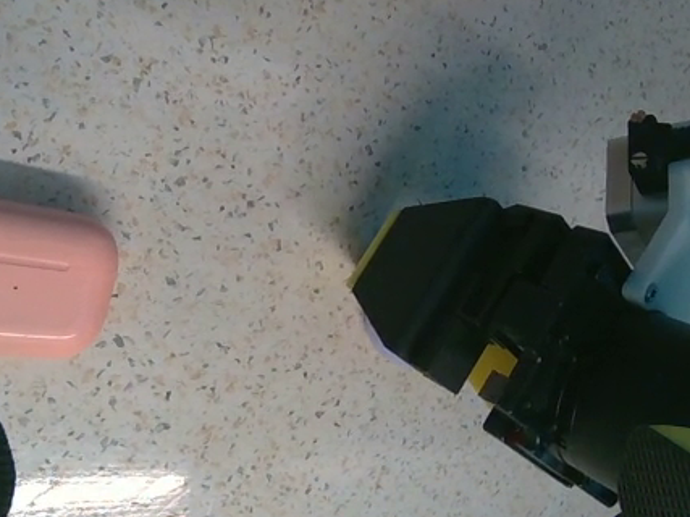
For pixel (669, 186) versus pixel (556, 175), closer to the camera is pixel (669, 186).
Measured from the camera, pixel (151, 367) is 0.220 metres away.
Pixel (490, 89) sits 0.298 metres from the camera.
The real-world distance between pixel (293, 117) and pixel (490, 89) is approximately 0.111 metres.
